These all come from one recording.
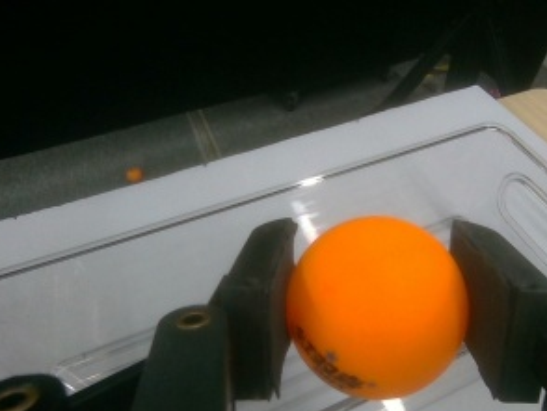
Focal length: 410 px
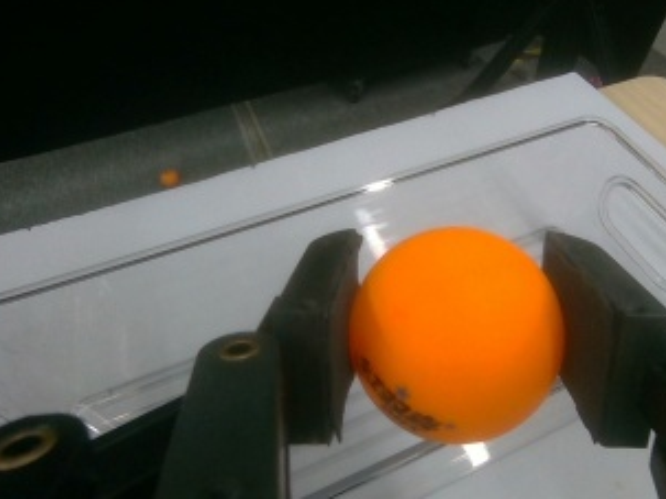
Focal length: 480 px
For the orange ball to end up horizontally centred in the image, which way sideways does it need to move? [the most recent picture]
left
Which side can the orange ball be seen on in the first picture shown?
right
